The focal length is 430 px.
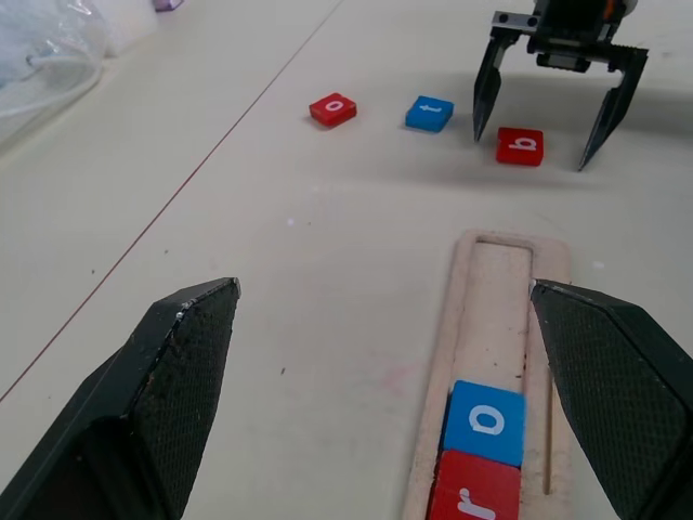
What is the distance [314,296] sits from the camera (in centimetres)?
22.5

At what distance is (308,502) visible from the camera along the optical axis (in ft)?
0.529

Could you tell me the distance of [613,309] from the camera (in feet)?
0.248

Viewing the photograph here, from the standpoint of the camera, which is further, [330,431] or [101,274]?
[101,274]

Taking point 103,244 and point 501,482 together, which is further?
point 103,244

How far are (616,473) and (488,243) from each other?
17.9 cm

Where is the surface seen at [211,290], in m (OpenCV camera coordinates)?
(-0.027, 0.005, 0.085)

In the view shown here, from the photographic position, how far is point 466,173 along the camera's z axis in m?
0.282

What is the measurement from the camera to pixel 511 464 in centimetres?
16.2

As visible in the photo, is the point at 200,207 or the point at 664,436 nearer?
the point at 664,436

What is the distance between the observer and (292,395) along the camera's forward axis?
190 millimetres

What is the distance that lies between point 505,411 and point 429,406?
0.031 meters

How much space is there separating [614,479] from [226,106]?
1.212 ft

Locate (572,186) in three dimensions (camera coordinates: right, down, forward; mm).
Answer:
(142, -48, 264)

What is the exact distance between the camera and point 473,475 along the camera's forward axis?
6.35 inches

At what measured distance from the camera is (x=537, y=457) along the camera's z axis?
16.6 cm

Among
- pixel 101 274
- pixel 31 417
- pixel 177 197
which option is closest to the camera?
pixel 31 417

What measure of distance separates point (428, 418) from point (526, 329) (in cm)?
6.6

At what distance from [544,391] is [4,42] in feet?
1.457

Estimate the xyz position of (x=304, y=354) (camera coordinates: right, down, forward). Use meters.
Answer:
(-0.020, 0.044, 0.203)

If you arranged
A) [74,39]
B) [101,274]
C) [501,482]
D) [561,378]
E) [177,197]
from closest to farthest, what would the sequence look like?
1. [561,378]
2. [501,482]
3. [101,274]
4. [177,197]
5. [74,39]

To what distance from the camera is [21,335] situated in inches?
8.83

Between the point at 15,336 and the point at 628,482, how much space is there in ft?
0.894
